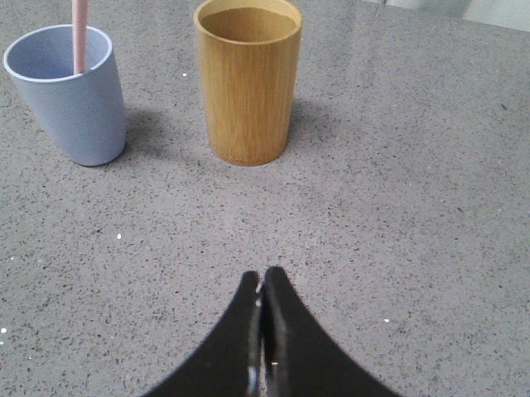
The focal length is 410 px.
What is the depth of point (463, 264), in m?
0.332
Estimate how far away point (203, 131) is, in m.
0.418
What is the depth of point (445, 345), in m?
0.290
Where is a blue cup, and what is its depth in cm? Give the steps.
Position in the image: (78, 107)
Opposite edges: (36, 117), (116, 68)
Apparent size = √((116 − 36)² + (117 − 68)²) = 94 px
Actual size ≈ 7.3 cm
Distance = focal length × actual size / apparent size = 410 × 7.3 / 94 = 31.8 cm
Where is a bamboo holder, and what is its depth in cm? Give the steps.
Position in the image: (262, 93)
Opposite edges: (202, 82), (294, 82)
Apparent size = 294 − 202 = 92 px
Actual size ≈ 7.5 cm
Distance = focal length × actual size / apparent size = 410 × 7.5 / 92 = 33.4 cm
